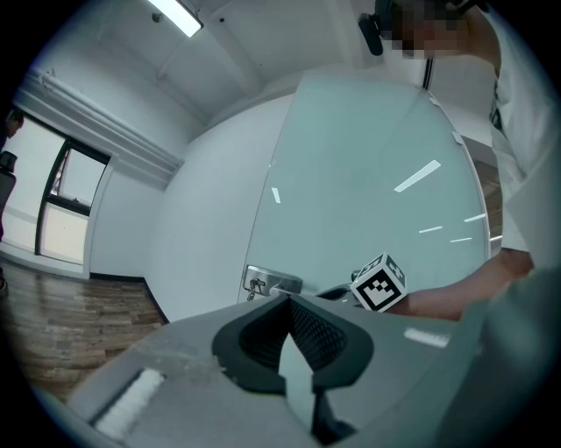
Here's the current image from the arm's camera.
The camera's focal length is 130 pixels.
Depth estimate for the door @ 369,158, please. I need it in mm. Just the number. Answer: 363
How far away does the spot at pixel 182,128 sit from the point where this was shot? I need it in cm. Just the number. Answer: 155.5
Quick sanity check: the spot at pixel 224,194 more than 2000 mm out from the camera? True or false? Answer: False
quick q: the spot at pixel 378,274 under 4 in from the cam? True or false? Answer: False
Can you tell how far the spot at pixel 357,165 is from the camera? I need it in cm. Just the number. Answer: 37.8
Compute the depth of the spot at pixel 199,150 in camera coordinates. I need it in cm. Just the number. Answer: 121.2
